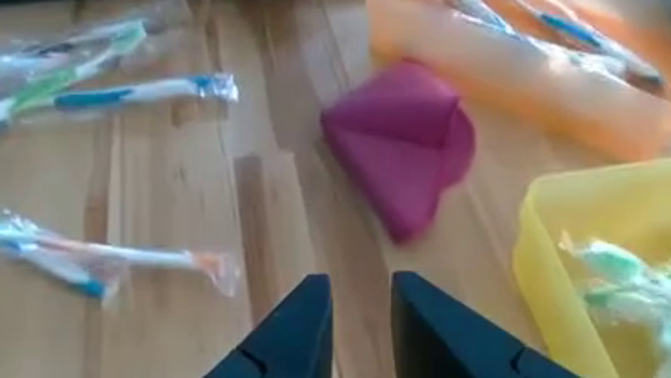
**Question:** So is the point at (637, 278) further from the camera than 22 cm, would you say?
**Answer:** Yep.

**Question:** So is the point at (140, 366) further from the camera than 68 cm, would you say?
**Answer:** Nope.

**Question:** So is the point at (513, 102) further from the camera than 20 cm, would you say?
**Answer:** Yep.

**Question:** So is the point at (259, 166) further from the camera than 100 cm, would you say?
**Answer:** Nope.

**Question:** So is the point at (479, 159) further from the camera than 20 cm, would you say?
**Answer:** Yep.

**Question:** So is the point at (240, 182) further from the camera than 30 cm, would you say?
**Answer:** Yep.

